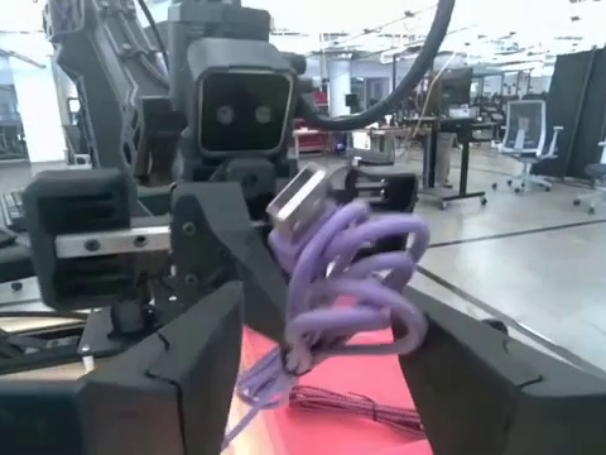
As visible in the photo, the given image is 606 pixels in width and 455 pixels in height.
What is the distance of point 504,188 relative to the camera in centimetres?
586.4

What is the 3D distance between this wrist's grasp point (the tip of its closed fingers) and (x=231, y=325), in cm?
2.9

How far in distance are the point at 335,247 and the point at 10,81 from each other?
18.996 feet

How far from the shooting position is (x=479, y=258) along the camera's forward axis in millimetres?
3523

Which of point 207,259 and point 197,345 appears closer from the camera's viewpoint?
point 197,345

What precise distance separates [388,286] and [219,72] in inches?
5.11

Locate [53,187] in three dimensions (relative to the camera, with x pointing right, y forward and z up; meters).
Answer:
(-0.110, 0.174, 0.017)

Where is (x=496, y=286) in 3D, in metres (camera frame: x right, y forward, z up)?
(1.377, 3.000, -0.419)

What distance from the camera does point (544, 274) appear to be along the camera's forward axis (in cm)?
317.7

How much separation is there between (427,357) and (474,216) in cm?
507.2

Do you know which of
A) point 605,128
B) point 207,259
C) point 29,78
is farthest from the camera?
point 605,128

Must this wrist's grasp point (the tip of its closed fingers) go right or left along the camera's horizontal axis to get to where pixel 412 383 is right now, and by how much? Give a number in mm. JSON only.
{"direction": "right", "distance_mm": 20}

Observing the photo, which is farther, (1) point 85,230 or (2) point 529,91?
(2) point 529,91

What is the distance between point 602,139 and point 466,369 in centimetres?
653.7

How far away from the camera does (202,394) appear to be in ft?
0.227

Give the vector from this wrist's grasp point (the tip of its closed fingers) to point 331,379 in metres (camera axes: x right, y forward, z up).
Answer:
(0.026, 0.336, -0.145)

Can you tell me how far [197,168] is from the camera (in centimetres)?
20.0

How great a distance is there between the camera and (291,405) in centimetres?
40.2

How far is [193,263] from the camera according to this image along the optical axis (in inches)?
6.99

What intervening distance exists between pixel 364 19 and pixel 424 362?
5.899 metres

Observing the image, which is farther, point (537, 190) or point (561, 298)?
point (537, 190)

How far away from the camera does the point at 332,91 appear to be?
17.970 ft

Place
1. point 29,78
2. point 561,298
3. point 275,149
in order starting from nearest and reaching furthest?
point 275,149 → point 561,298 → point 29,78

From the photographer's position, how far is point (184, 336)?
73mm

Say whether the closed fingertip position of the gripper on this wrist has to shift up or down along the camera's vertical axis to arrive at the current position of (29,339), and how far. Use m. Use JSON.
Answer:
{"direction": "down", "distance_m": 0.114}

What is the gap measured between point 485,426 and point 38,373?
20.89 inches

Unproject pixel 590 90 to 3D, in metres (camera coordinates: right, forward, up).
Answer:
(3.647, 5.422, 1.742)
